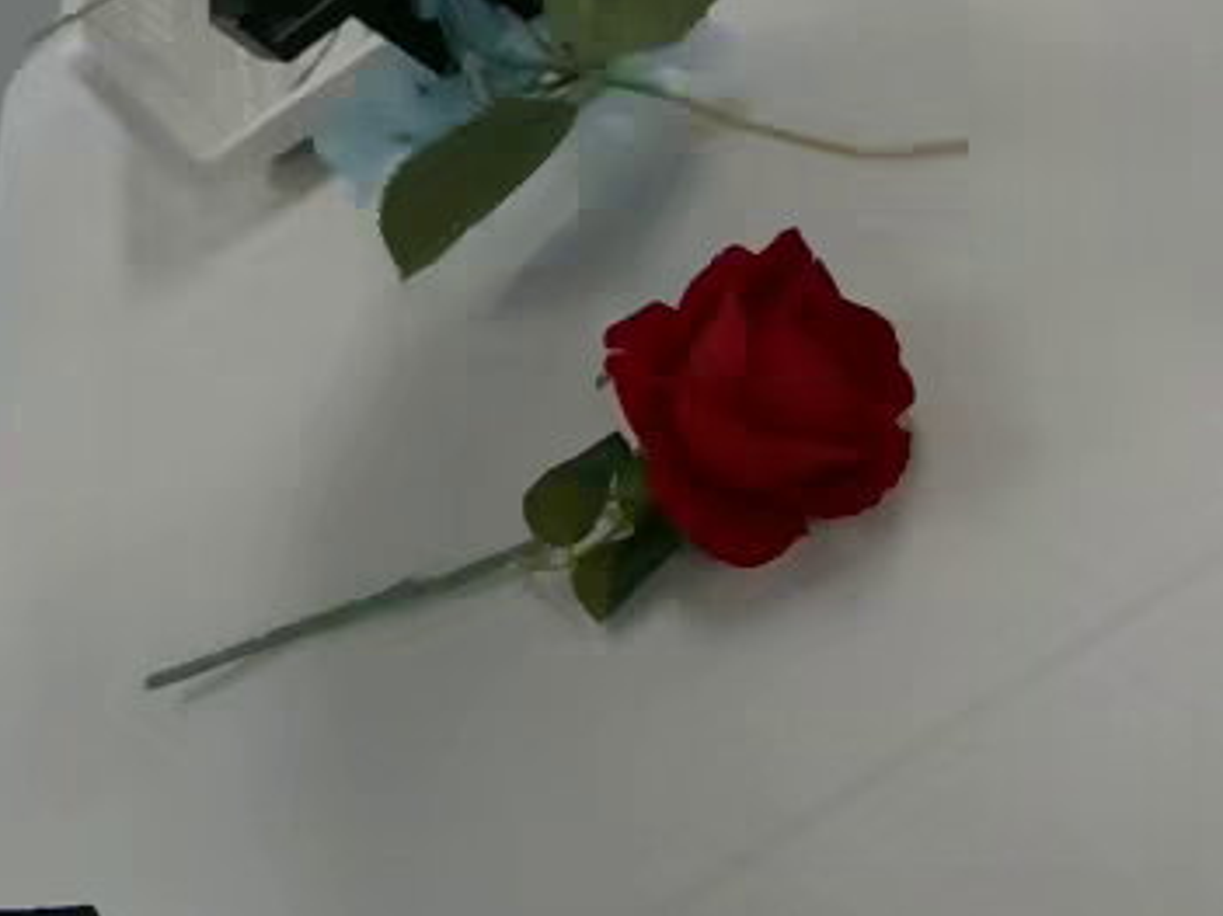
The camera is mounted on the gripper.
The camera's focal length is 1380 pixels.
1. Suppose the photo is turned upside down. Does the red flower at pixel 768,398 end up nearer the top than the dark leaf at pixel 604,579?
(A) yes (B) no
(B) no
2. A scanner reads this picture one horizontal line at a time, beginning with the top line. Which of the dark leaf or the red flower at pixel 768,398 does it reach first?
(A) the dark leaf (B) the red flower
(B) the red flower
